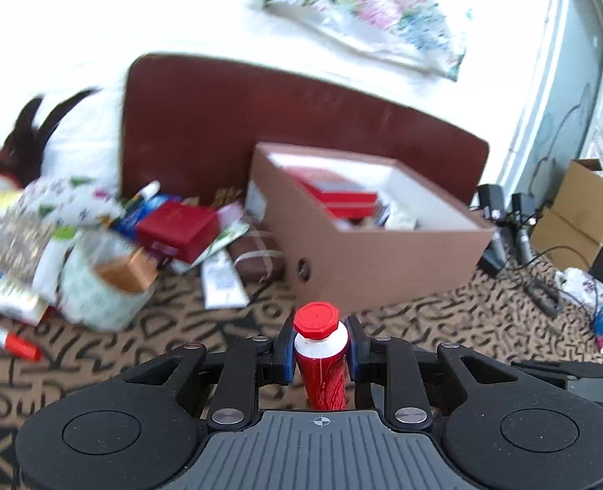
Question: Work out how far point column 169, row 88 is from the camera's viewpoint.
Answer: 37.6 cm

Question: Need depth of point column 359, row 156 from the camera.
Answer: 56.3 cm

Question: Let me know the depth of point column 258, row 13.
Answer: 37.8 cm

Question: camera to point column 413, row 363 distance pls
Answer: 8.1 cm

